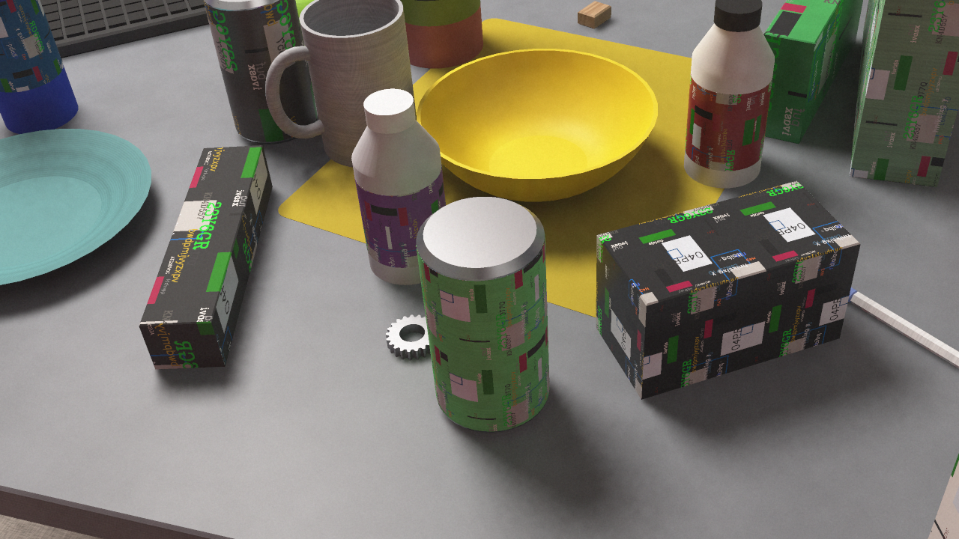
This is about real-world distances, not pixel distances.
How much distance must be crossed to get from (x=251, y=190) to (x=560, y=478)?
0.306m

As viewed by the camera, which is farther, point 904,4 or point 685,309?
point 904,4

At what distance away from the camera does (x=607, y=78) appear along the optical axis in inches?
31.43

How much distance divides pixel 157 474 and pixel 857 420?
389 millimetres

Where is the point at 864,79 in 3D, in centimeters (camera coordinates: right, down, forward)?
(27.8, -13.7, 76.4)

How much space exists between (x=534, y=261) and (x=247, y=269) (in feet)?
0.847

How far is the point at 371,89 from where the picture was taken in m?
0.757

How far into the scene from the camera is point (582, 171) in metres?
0.691

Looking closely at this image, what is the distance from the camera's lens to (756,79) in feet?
2.285

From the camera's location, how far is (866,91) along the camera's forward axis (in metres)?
0.710

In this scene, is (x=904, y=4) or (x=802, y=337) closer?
(x=802, y=337)

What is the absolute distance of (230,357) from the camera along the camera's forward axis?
0.654 metres

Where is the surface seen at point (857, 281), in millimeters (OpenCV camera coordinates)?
(240, 7, 670)

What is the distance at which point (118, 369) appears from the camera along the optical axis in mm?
652

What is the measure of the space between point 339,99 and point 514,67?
14.3 centimetres

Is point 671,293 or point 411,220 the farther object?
point 411,220

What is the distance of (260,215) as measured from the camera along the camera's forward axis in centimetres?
74.8
